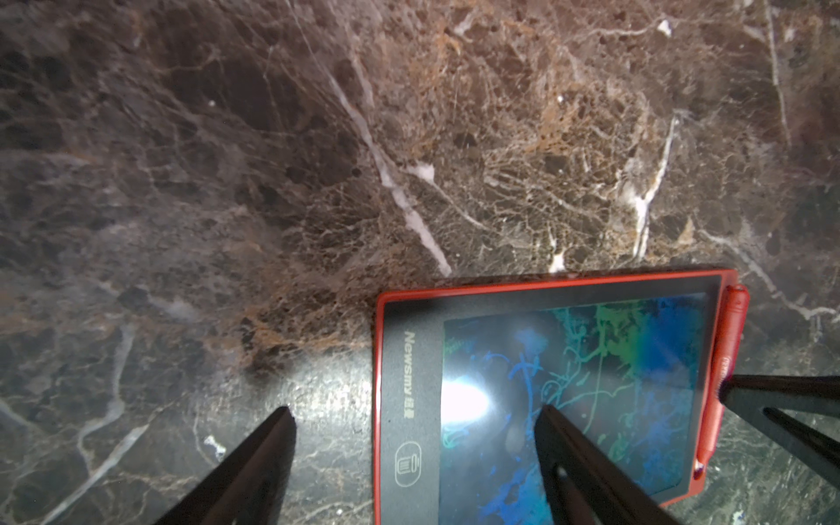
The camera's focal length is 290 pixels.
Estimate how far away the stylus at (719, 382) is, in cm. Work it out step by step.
True size ≈ 11.0 cm
Edge pixels: (702, 464), (740, 285)
Size in the image = √((740 − 702)² + (464 − 285)²) = 183 px
Distance = focal length × true size ÷ size in the image = 290 × 11.0 ÷ 183 = 17.4 cm
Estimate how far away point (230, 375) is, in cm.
10.7
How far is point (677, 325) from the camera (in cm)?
16.6
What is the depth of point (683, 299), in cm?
16.5
